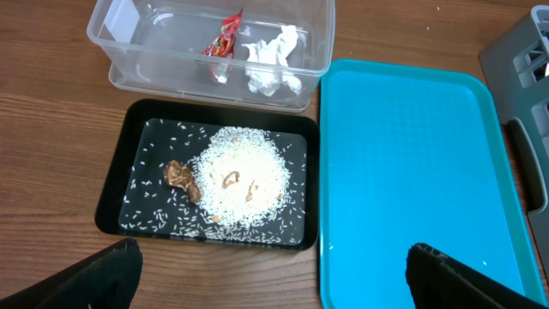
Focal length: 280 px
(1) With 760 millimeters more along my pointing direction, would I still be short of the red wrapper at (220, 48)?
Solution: no
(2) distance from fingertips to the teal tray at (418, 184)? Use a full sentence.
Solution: Measured at the fingertips, my distance to the teal tray at (418, 184) is 391 millimeters.
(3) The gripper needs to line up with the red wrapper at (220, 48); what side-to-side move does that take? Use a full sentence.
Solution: The sideways correction needed to align the end effector with the red wrapper at (220, 48) is 85 millimeters to the left.
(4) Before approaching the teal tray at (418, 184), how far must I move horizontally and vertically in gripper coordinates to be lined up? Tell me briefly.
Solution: Shift 216 millimeters to the right and 153 millimeters down.
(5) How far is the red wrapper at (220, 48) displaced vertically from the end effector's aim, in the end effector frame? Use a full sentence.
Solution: In the wrist view, the vertical jog that puts the tool tip in line with the red wrapper at (220, 48) is 32 millimeters up.
